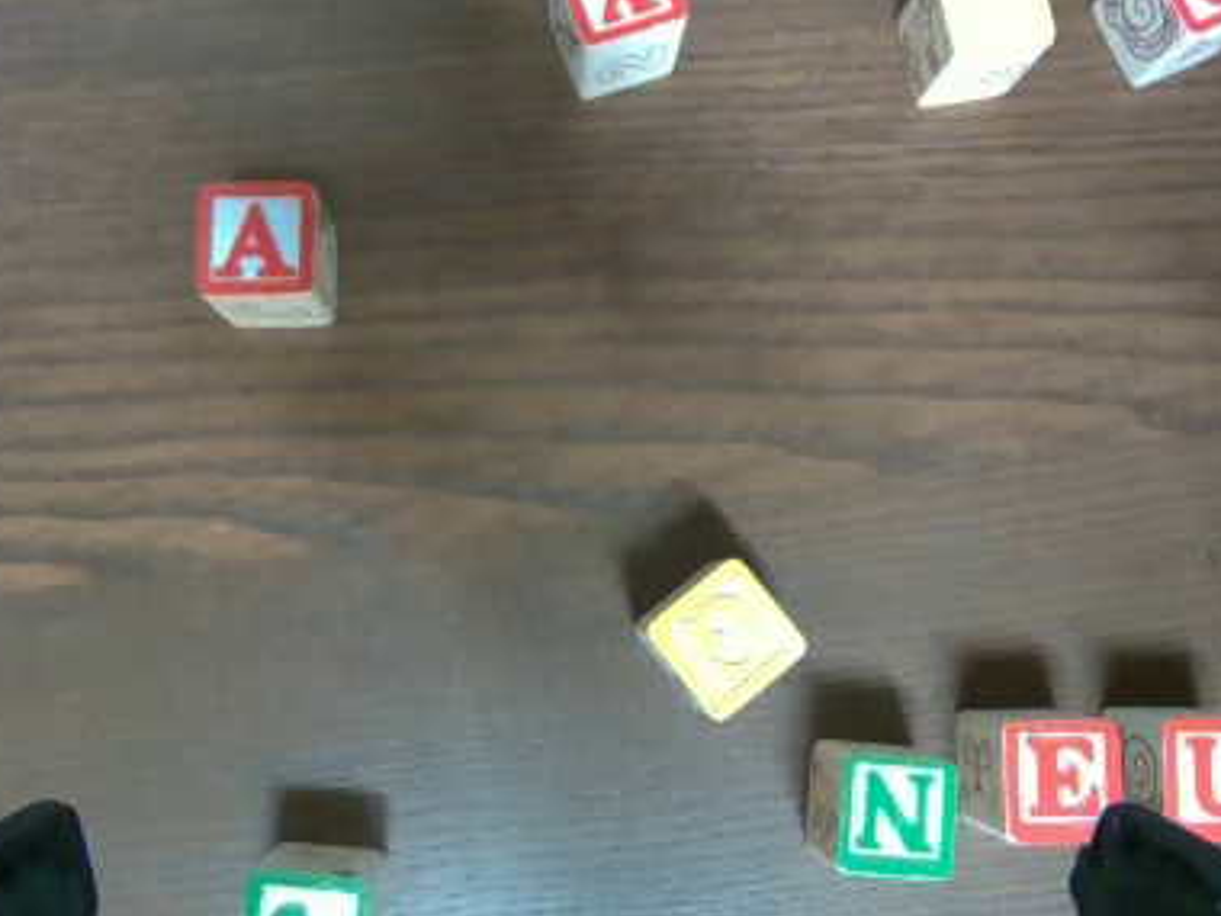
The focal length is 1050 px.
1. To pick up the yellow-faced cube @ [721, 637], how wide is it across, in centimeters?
3.1 centimeters
